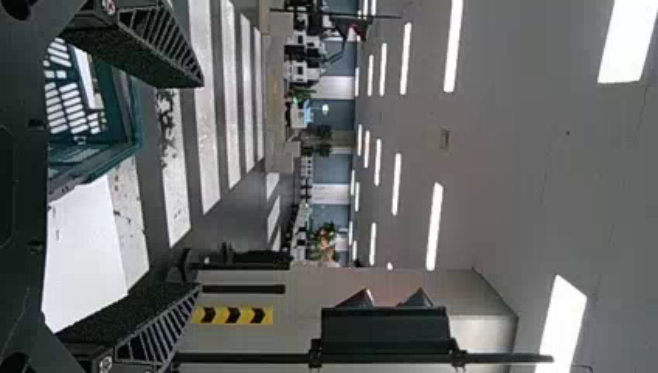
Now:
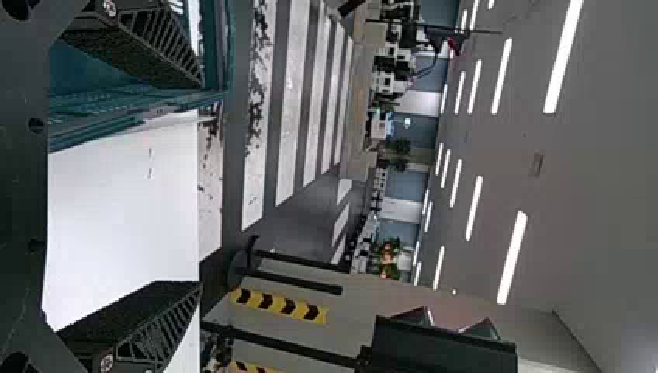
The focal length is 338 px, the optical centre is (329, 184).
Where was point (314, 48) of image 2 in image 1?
[220, 45]
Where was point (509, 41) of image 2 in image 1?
[409, 25]
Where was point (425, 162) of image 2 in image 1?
[348, 144]
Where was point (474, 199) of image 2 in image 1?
[395, 176]
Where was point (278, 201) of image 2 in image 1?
[205, 208]
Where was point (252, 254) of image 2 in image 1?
[185, 268]
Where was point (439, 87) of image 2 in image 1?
[352, 71]
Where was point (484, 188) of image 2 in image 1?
[404, 165]
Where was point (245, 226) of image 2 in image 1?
[174, 241]
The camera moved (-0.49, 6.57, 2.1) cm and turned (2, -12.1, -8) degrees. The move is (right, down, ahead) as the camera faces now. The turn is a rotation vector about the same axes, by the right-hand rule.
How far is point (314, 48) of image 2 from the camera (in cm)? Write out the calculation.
In image 1: (220, 45)
Lens distortion: small
Corrected for the turn = (220, 45) rotated by (-2, 12.1, 8) degrees = (314, 55)
Parallax in y = 55 - 48 = 7 px, too small to triangulate
Depth by eye ≈ 386.3 cm
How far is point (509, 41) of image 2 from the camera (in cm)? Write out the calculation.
In image 1: (409, 25)
Lens distortion: small
Corrected for the turn = (409, 25) rotated by (-2, 12.1, 8) degrees = (510, 45)
Parallax in y = 45 - 41 = 4 px, too small to triangulate
Depth by eye ≈ 562.2 cm
